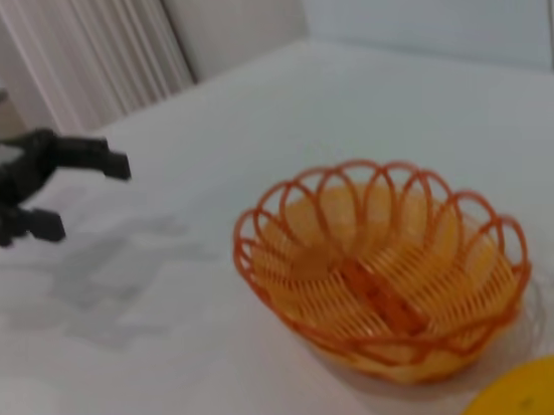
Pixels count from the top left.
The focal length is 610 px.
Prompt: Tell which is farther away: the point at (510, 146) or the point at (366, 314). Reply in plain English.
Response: Between the point at (366, 314) and the point at (510, 146), the one that lies farther from the camera is the point at (510, 146).

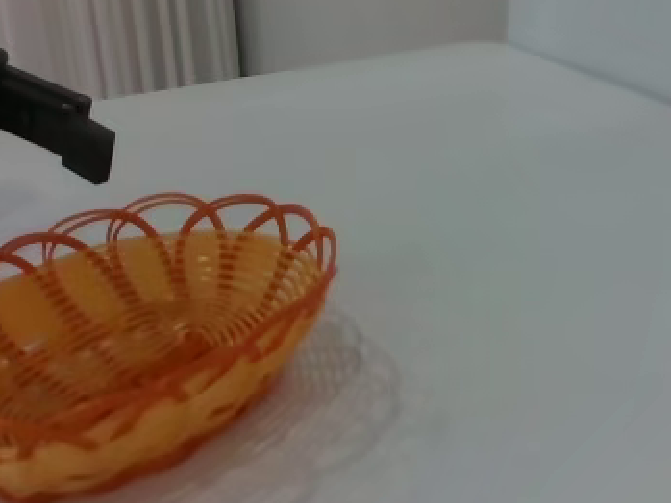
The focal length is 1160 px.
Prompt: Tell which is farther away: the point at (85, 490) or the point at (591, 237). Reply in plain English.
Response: Between the point at (591, 237) and the point at (85, 490), the one that lies farther from the camera is the point at (591, 237).

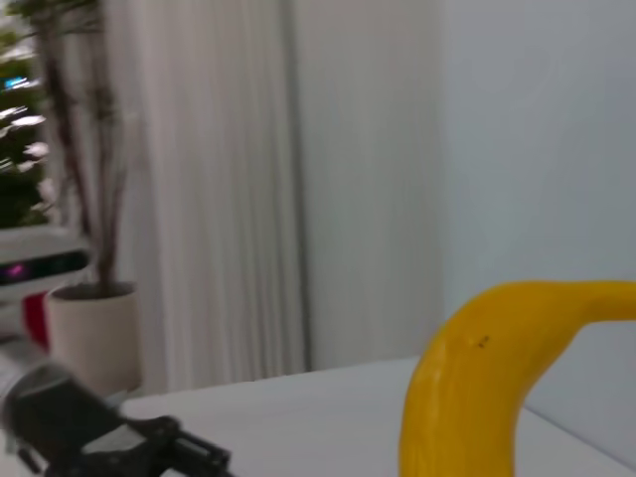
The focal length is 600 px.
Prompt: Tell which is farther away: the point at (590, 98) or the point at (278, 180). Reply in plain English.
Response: Between the point at (278, 180) and the point at (590, 98), the one that lies farther from the camera is the point at (278, 180).

